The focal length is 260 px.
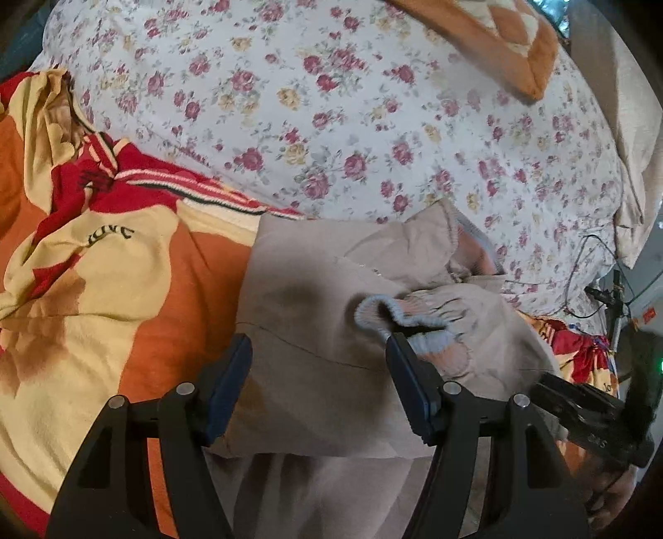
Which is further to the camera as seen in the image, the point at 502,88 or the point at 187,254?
the point at 502,88

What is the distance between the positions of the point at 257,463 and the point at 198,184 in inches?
10.42

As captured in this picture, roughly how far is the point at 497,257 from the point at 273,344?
1.084ft

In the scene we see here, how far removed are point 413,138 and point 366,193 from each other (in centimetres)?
9.0

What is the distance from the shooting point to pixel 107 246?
0.494 ft

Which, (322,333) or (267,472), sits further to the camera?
(322,333)

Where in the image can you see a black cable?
(575, 267)

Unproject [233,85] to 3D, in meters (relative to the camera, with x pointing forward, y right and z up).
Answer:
(0.211, -0.093, 0.201)

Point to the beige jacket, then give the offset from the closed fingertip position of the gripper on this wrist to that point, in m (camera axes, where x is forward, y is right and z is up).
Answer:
(315, 332), offset (0.025, -0.002, -0.003)

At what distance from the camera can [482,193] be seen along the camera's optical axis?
28.4 cm

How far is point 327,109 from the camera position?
0.764 feet

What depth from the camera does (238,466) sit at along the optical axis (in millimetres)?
97

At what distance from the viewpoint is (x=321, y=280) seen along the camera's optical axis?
0.615 ft

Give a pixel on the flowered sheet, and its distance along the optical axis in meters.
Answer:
(373, 125), 0.244 meters

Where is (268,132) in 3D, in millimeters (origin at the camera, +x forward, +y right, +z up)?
(235, -54, 145)

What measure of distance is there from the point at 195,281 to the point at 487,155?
386 millimetres

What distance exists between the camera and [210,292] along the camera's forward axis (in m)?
0.173

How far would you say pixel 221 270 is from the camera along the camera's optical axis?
0.631 feet

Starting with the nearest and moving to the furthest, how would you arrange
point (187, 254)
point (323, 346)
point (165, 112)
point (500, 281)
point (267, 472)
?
1. point (267, 472)
2. point (323, 346)
3. point (187, 254)
4. point (165, 112)
5. point (500, 281)

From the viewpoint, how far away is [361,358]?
0.147m
